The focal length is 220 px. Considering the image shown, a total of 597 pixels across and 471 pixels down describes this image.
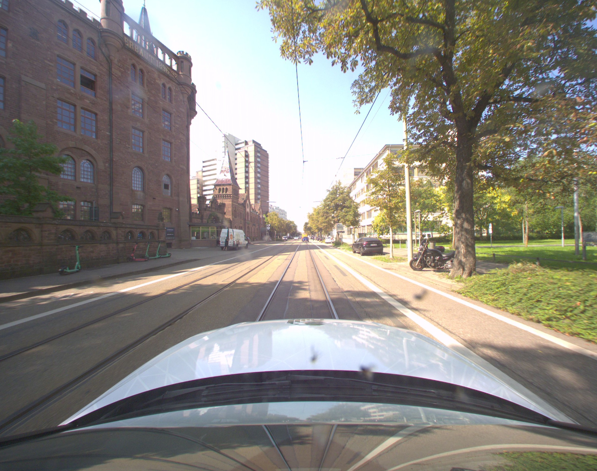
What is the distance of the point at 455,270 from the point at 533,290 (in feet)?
10.6

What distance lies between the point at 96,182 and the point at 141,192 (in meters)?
3.65

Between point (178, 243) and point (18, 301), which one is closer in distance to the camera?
point (18, 301)

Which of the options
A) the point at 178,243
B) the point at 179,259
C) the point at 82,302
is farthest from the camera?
the point at 178,243

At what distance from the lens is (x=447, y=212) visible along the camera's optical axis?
33.5 m

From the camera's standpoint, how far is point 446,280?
298 inches

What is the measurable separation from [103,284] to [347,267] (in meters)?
10.0

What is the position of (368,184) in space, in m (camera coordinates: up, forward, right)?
(3.15, 14.38, 4.23)

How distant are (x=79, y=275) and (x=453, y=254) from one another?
14532 mm

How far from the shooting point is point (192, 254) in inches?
855

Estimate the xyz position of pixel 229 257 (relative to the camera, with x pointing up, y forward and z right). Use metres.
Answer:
(-1.87, 17.76, -5.84)

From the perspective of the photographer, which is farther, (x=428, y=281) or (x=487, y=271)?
(x=428, y=281)

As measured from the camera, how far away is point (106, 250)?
1179 cm

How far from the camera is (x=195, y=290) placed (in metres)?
6.56

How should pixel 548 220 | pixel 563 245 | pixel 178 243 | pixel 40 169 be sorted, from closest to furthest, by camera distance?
pixel 40 169 < pixel 563 245 < pixel 178 243 < pixel 548 220

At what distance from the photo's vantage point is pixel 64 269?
28.7 feet

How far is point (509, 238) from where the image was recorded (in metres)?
34.2

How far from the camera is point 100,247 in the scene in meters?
11.5

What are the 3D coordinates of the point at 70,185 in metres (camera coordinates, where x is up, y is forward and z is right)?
(3.86, 18.05, -18.74)

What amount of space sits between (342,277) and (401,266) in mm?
4517

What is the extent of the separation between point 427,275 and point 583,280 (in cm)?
443

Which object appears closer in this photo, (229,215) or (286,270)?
(286,270)

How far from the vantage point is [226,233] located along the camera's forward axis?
2677 cm
